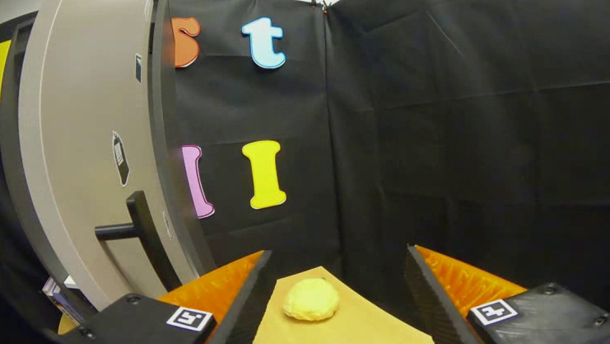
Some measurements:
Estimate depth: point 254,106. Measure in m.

0.884

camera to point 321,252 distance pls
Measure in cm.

108.3

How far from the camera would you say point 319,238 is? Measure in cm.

107.0

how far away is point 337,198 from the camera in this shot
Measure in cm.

107.9

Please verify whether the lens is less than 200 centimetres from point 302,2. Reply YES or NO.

YES.

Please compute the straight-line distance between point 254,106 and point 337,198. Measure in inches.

20.7

